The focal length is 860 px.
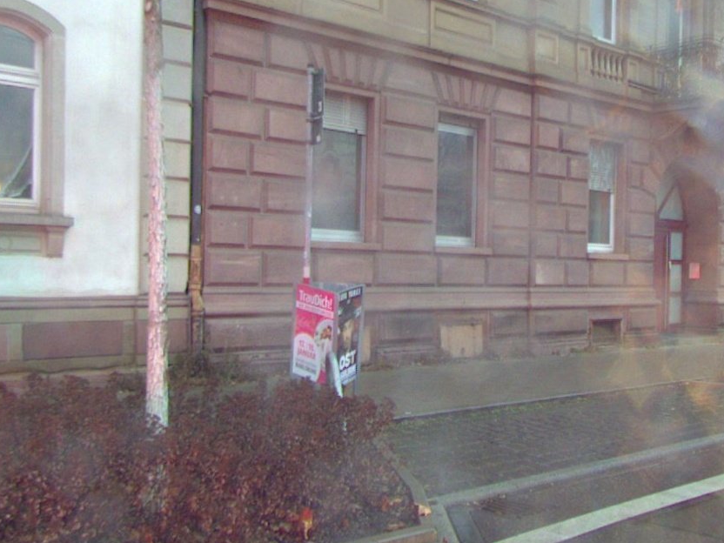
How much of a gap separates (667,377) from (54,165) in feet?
26.9

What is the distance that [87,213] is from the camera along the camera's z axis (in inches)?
366

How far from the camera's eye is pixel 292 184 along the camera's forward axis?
10733 millimetres

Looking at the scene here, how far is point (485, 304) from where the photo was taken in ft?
43.1

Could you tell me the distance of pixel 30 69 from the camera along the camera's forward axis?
9.06 meters

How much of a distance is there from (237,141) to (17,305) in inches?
123

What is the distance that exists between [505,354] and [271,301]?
14.3ft

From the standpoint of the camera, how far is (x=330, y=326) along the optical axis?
25.6 ft

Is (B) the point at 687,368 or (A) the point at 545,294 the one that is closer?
(B) the point at 687,368

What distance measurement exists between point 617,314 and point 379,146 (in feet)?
19.8

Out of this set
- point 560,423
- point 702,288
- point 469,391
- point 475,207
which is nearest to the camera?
point 560,423

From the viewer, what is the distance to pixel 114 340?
9.43 meters

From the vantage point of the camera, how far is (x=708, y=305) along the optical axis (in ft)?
59.1

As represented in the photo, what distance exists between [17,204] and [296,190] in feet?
11.1

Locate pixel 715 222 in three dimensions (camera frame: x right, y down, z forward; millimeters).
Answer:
(7343, -973, 17977)

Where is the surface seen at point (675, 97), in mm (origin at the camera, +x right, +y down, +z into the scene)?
(5629, -2997, 15580)

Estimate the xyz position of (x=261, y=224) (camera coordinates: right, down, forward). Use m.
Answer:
(-1.23, -0.56, 10.55)

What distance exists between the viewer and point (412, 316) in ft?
39.8

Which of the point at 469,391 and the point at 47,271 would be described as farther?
the point at 469,391

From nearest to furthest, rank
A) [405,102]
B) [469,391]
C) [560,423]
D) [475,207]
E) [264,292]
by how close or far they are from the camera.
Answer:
[560,423] < [469,391] < [264,292] < [405,102] < [475,207]

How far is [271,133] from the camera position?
1066 centimetres

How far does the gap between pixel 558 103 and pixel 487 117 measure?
1.54 meters

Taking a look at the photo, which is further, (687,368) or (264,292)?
(687,368)
